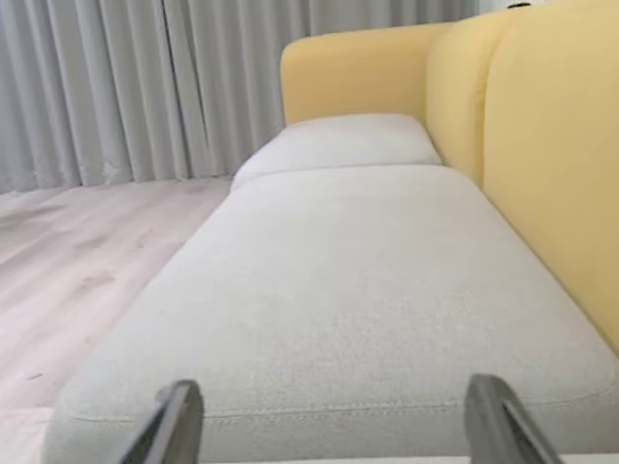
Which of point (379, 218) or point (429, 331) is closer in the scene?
point (429, 331)

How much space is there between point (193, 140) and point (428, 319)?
130.28 inches

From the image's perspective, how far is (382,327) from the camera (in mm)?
643

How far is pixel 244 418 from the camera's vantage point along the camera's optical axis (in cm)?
55.5

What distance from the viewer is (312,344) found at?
624 mm

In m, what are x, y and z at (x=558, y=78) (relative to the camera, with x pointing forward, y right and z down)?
(0.946, 0.347, -0.210)

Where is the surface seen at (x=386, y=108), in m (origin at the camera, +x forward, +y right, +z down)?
(2.876, 0.324, -0.508)

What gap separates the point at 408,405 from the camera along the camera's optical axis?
546 millimetres

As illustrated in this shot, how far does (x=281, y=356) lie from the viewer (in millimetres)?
612

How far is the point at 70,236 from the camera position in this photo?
272.2 cm

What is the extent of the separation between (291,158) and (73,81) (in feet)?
7.692

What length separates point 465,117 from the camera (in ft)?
5.485

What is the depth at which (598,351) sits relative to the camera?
602mm

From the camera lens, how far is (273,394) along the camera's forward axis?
0.568m

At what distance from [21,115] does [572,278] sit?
3.654 metres

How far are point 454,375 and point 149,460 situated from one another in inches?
20.07

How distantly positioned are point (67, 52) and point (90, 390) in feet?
11.493

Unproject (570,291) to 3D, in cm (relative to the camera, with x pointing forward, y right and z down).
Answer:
(82.0, 33.2, 7.6)

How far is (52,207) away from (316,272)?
2.893 metres
